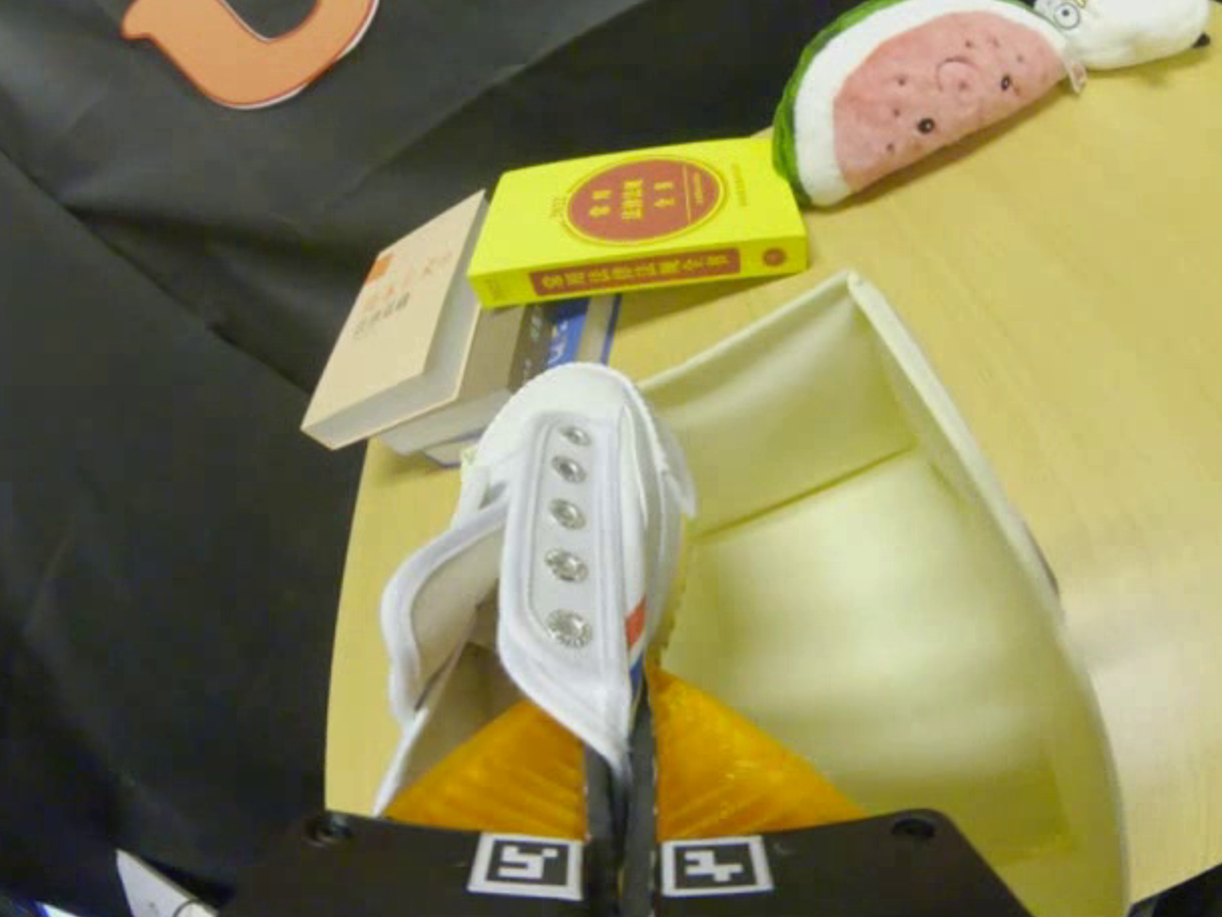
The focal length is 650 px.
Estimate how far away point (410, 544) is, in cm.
54.9
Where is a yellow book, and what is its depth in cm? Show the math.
Location: (627, 221)
Edge pixels: (480, 238), (795, 202)
Size in the image = √((795 - 480)² + (238 - 202)²) = 317 px
Real size ≈ 26.0 cm
Depth = focal length · real size / size in the image = 650 · 26.0 / 317 = 53.3 cm
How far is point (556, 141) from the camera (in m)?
0.726
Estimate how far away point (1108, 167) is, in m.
0.386
